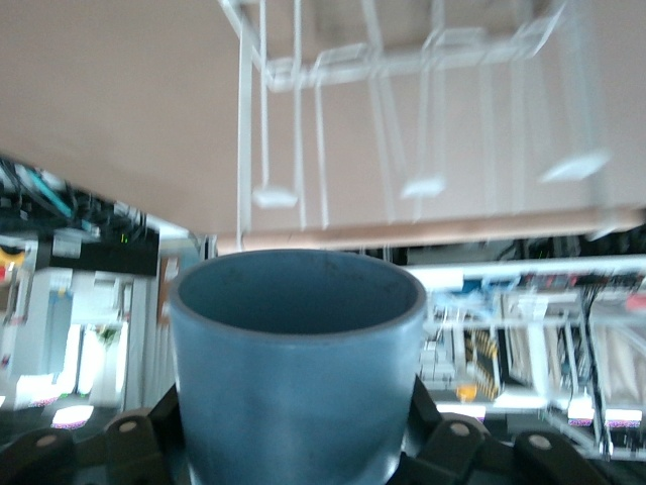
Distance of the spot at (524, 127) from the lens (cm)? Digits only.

46.9

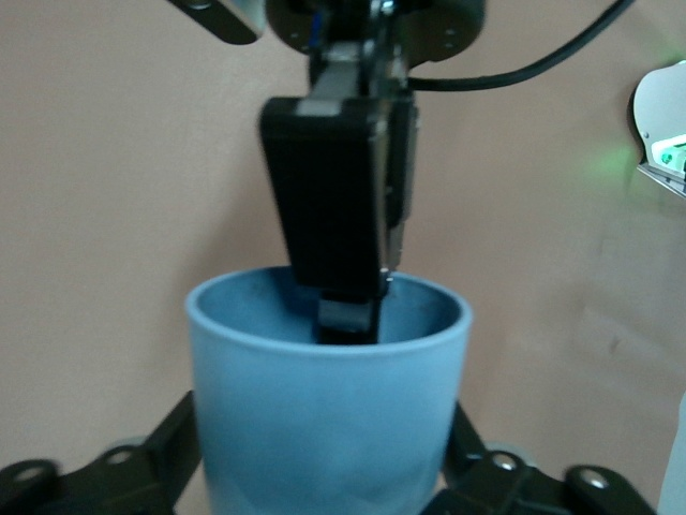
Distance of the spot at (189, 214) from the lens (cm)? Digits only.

45.2

